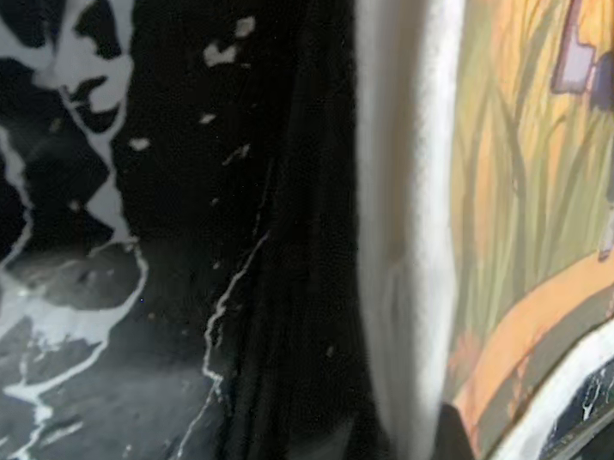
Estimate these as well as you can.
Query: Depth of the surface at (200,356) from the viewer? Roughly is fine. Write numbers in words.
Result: fourteen centimetres
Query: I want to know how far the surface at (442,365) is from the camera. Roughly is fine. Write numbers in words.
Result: eight centimetres
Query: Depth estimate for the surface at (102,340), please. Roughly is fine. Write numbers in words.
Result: thirteen centimetres
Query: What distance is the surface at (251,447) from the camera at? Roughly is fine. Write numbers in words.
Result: sixteen centimetres
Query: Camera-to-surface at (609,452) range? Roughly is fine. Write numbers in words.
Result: forty-two centimetres
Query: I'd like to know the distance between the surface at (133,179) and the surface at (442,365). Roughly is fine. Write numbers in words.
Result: seven centimetres
